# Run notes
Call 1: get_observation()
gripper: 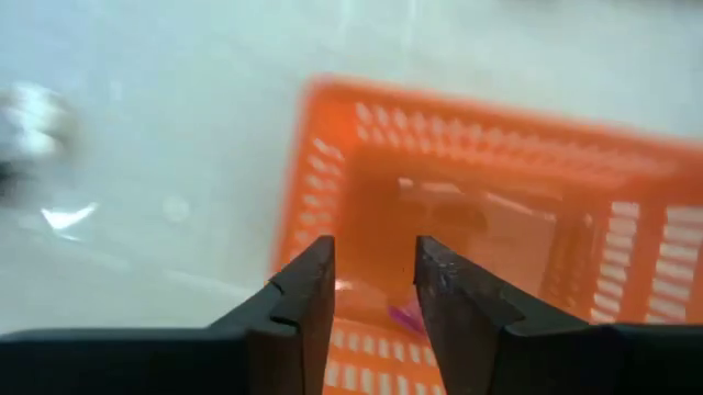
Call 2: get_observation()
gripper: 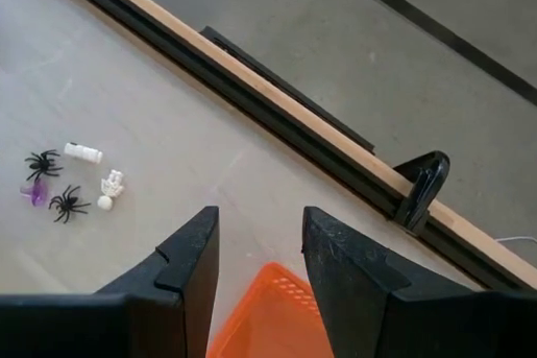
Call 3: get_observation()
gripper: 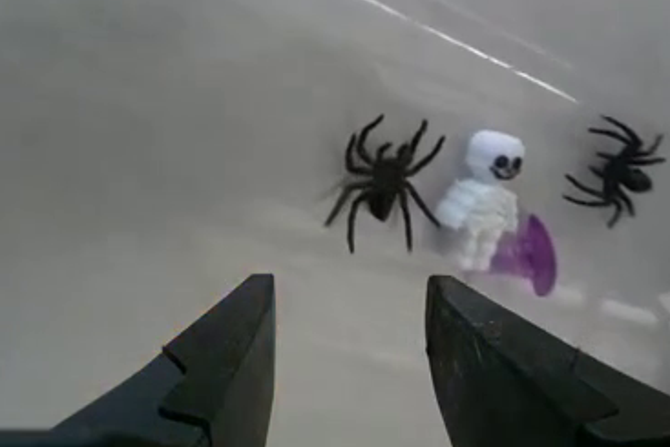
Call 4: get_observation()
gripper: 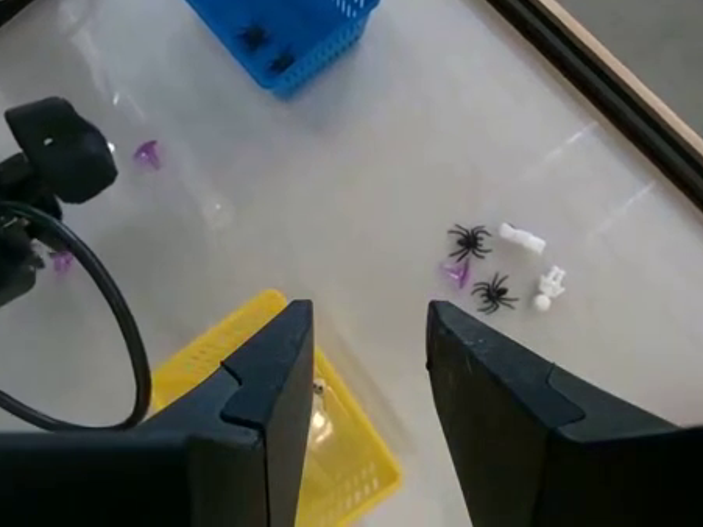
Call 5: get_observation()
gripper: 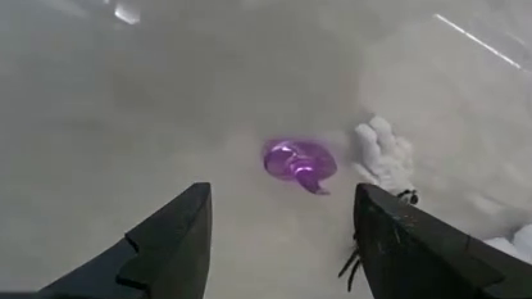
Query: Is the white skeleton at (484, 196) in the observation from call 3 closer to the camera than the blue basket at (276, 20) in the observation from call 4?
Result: yes
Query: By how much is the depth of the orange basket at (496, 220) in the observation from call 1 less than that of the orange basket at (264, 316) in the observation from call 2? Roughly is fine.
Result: 11 centimetres
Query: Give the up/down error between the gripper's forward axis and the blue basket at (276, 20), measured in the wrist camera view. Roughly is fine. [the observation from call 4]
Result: 8 centimetres up
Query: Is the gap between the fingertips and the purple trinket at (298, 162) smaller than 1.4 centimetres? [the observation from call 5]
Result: no
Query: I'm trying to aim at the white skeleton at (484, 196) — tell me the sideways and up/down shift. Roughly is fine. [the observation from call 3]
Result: 3 centimetres right, 1 centimetre up
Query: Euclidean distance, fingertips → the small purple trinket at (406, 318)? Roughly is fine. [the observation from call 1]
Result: 8 centimetres
